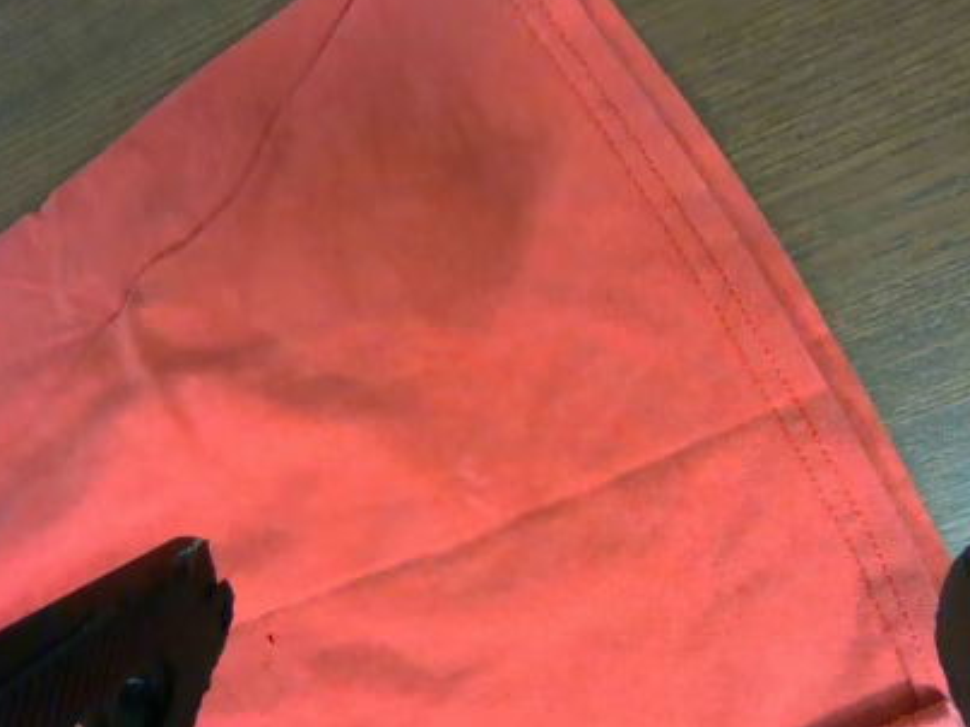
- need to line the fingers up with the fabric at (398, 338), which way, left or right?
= left
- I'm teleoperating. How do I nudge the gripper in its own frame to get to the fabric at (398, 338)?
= 50 mm to the left; 27 mm down; 115 mm forward
